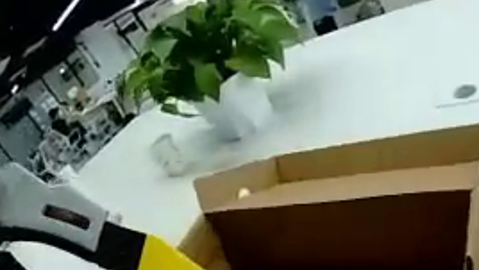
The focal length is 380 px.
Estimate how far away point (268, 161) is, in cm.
52.3
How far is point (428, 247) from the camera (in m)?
0.273
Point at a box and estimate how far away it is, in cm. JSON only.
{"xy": [352, 247], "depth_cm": 32.2}
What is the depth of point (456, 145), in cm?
35.5
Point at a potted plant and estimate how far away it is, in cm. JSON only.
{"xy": [206, 58], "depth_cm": 67.8}
